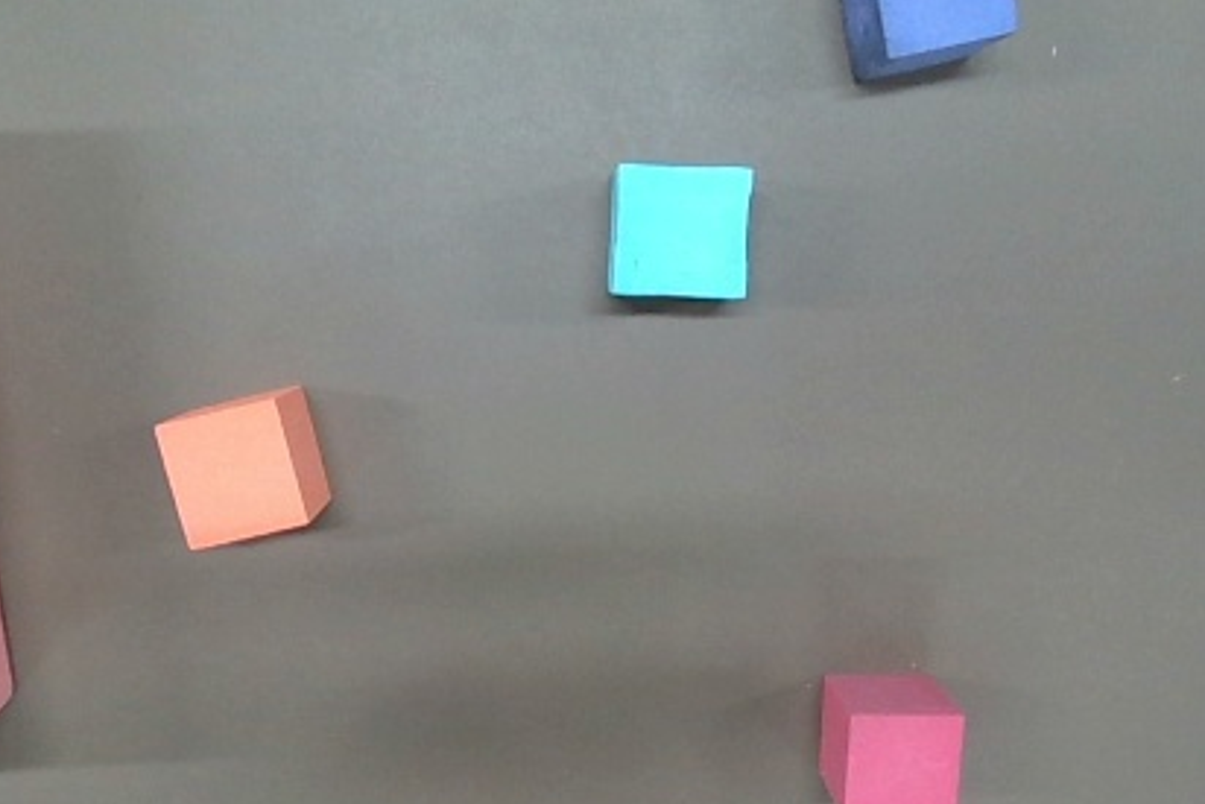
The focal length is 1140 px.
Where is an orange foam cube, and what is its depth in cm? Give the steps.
Location: (247, 469)
Opposite edges: (228, 402), (260, 532)
Apparent size = √((260 − 228)² + (532 − 402)²) = 134 px
Actual size ≈ 6.4 cm
Distance from the camera = focal length × actual size ÷ apparent size = 1140 × 6.4 ÷ 134 = 54.4 cm
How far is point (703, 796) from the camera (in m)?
0.64
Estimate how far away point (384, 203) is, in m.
0.57
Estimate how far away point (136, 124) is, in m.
0.56
